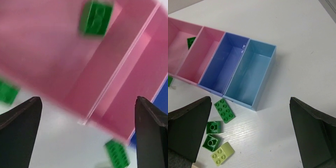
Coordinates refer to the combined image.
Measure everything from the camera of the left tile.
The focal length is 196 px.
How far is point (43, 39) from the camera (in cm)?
24.4
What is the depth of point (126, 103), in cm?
28.9
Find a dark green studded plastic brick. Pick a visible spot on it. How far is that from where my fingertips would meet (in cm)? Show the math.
Where the fingertips would meet: at (81, 102), depth: about 14.9 cm
Dark green studded plastic brick: at (96, 17), depth: about 23.9 cm
Ahead = object depth - fingertip depth = 23.9 - 14.9 = 9.0 cm
Right of the fingertips: about 1.5 cm
Down from the fingertips: about -9.5 cm
Total distance = sqrt(ahead^2 + right^2 + down^2) = sqrt(9.0^2 + 1.5^2 + (-9.5)^2) = 13.2 cm
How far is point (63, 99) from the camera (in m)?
0.273
